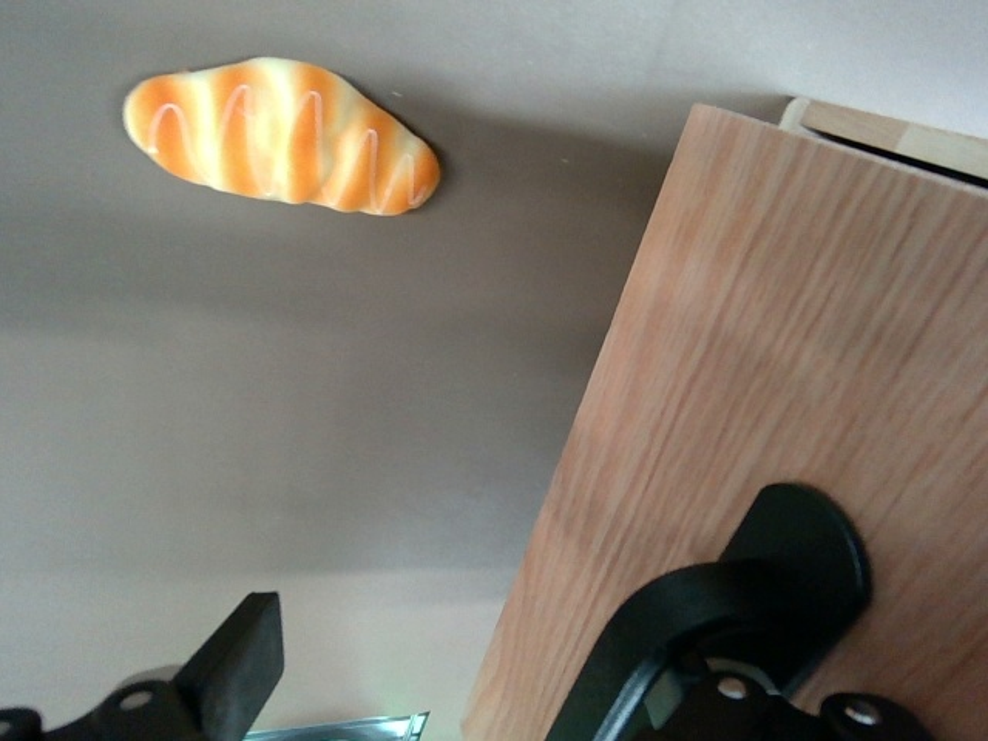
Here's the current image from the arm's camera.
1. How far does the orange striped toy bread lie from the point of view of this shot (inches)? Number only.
10.1
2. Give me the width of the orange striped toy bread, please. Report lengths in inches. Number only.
2.3
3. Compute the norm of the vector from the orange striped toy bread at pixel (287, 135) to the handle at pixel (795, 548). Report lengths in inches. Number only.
9.7
